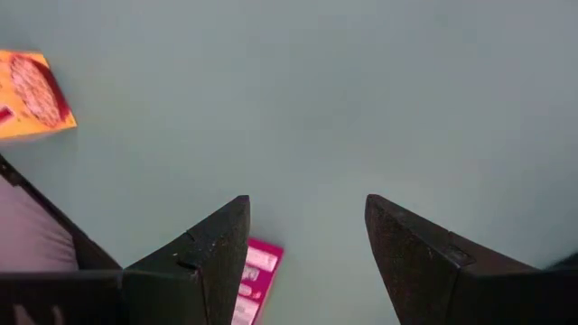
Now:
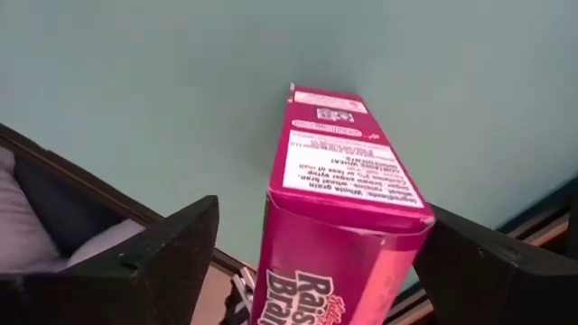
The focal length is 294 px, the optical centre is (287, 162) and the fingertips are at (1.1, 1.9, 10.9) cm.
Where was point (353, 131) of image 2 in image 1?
[248, 289]
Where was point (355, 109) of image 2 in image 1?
[266, 266]
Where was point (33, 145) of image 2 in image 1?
[86, 236]
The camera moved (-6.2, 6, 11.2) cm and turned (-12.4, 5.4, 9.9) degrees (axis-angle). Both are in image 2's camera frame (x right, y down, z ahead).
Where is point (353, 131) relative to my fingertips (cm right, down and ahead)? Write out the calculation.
In image 1: (248, 289)
Lens distortion: small
Corrected for the turn = (248, 289) rotated by (12.4, -5.4, -9.9) degrees = (239, 227)
Shift in x = 239 - 353 = -114 px
Pixels from centre = 239 - 287 = -48 px
Depth = (focal length * move right - pixels from centre * move ahead) / shift = (294 * (-6.2) - (-48) * 11.2) / (-114) = (-1822.8 - (-537.6)) / (-114) = -1285.2 / (-114) = 11.3 cm
Right of the camera = (x - centre x) * depth / focal length = (353 - 287) * 11.3 / 294 = 2.5 cm
Down from the camera = (y - centre y) * depth / focal length = (131 - 162) * 11.3 / 294 = -1.2 cm
Offset = (right, down, depth) - fingertips = (2.5, -1.2, 11.3) - (1.1, 1.9, 10.9) = (1.4, -3.1, 0.4) cm
Between the fingers? no
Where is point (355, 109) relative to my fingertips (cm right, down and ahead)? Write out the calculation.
In image 1: (266, 266)
Lens distortion: small
Corrected for the turn = (266, 266) rotated by (12.4, -5.4, -9.9) degrees = (252, 204)
Shift in x = 252 - 355 = -103 px
Pixels from centre = 252 - 287 = -35 px
Depth = (focal length * move right - pixels from centre * move ahead) / shift = (294 * (-6.2) - (-35) * 11.2) / (-103) = (-1822.8 - (-392)) / (-103) = -1430.8 / (-103) = 13.9 cm
Right of the camera = (x - centre x) * depth / focal length = (355 - 287) * 13.9 / 294 = 3.2 cm
Down from the camera = (y - centre y) * depth / focal length = (109 - 162) * 13.9 / 294 = -2.5 cm
Offset = (right, down, depth) - fingertips = (3.2, -2.5, 13.9) - (1.1, 1.9, 10.9) = (2.1, -4.4, 3.0) cm
Between the fingers? no
